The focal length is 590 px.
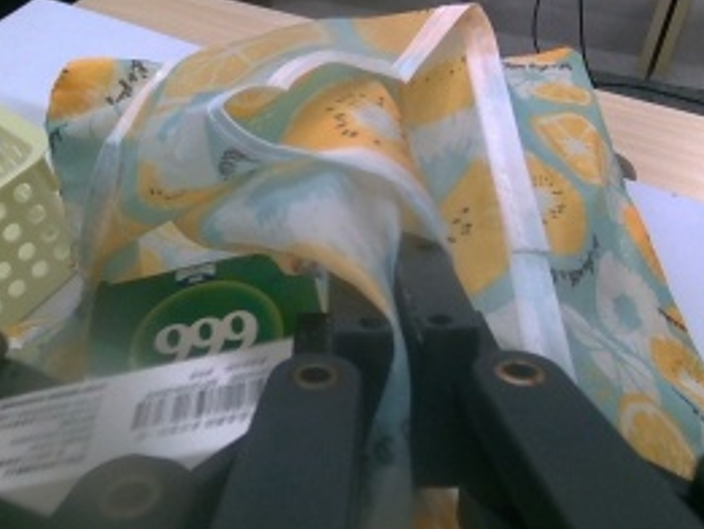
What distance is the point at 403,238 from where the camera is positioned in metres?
0.102

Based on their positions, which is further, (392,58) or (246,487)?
(392,58)

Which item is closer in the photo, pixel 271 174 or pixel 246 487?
pixel 246 487

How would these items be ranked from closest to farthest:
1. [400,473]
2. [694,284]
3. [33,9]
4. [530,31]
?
[400,473] → [694,284] → [33,9] → [530,31]

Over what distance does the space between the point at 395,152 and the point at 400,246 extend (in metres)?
0.017

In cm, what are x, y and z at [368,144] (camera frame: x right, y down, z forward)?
(0.3, -2.1, 10.0)

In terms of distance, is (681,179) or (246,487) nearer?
(246,487)

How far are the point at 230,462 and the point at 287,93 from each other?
0.071m

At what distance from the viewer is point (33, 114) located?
17.47 inches

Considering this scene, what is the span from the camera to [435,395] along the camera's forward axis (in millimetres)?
80

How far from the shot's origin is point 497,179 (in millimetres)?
118

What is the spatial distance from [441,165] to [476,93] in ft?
0.056

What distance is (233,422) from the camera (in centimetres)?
11.2

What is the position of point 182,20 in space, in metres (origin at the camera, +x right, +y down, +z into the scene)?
(-0.158, -0.227, 0.529)

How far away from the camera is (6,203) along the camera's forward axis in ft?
0.907

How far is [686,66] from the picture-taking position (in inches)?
56.00

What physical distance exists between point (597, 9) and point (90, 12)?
1372mm

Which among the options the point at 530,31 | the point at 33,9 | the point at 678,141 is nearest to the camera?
the point at 678,141

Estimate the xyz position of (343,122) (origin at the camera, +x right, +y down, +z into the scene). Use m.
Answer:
(-0.002, -0.026, 0.105)

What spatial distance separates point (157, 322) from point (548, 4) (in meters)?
1.676

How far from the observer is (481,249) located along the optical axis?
0.378 feet

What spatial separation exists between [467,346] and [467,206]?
0.158 ft

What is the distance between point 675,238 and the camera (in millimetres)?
315
